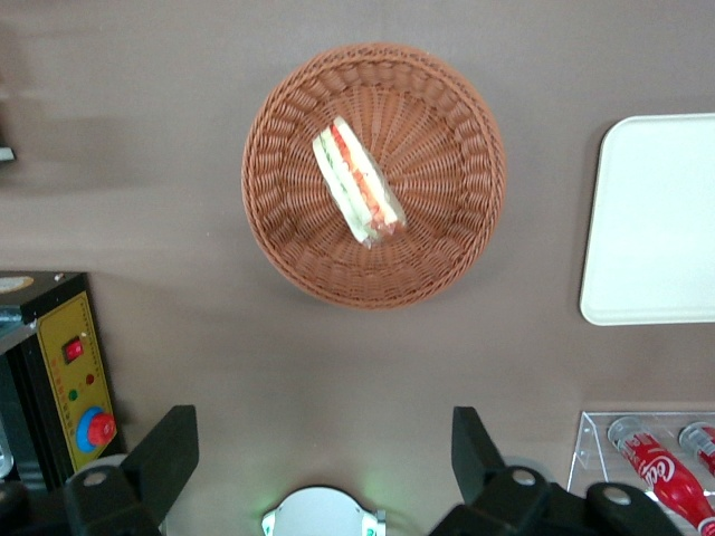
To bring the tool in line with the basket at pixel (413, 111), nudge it right.
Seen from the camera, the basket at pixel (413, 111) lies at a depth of 49.7 cm.
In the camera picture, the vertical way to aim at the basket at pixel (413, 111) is up.
